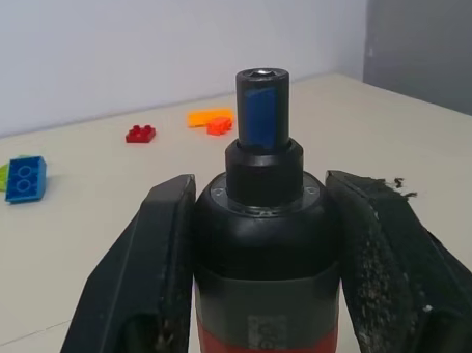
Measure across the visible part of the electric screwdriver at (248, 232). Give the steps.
Actual size ≈ 2.9 cm
Edges: (196, 232), (338, 232)
Size in pixels = 338 - 196 = 142 px
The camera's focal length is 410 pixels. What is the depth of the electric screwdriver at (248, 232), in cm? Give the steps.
Depth = focal length × actual size / size in pixels = 410 × 2.9 / 142 = 8.4 cm
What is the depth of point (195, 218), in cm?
8.9
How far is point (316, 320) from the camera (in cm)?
8.5
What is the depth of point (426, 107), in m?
0.587
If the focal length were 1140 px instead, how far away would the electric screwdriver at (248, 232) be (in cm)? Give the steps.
Depth = focal length × actual size / size in pixels = 1140 × 2.9 / 142 = 23.3 cm
